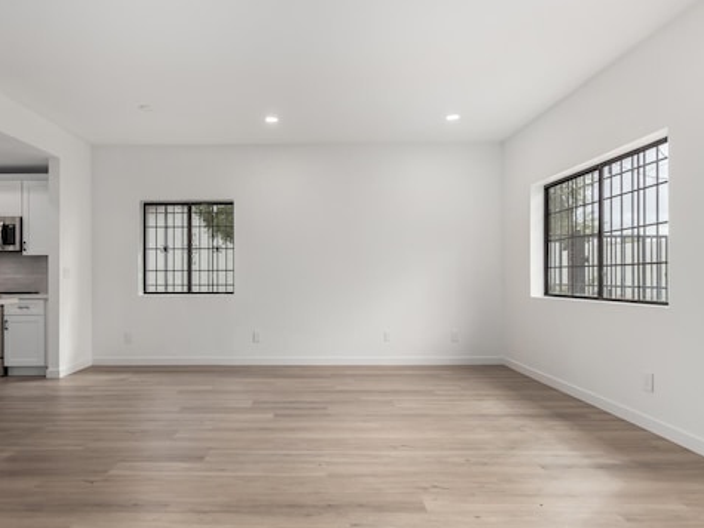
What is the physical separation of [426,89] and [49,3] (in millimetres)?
3048

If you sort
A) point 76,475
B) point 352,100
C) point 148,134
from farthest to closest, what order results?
point 148,134 > point 352,100 > point 76,475

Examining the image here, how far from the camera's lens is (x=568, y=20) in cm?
334

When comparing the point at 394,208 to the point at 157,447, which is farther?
the point at 394,208

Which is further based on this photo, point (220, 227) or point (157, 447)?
point (220, 227)

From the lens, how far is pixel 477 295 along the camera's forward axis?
248 inches

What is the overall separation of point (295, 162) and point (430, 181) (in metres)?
1.77

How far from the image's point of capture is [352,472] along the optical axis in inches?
106

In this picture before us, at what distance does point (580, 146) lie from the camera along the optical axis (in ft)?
15.1

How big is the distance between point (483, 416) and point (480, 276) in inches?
105

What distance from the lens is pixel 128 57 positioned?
141 inches

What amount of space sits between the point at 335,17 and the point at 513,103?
96.5 inches

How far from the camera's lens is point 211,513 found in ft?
7.04

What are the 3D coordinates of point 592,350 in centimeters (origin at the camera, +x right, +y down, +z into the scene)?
(211, 77, 441)

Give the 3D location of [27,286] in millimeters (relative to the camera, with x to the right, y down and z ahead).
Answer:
(-4212, 295, 5763)

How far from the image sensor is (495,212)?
6.36 metres

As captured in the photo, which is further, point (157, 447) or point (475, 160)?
point (475, 160)

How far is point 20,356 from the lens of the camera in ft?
16.9

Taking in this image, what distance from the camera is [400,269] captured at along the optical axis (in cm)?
621

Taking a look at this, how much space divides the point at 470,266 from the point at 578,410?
8.10ft

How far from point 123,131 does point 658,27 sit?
5.17 meters

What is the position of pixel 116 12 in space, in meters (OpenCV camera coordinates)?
(-1.52, -1.62, 2.96)

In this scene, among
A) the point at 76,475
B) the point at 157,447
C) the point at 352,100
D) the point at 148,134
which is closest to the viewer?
the point at 76,475
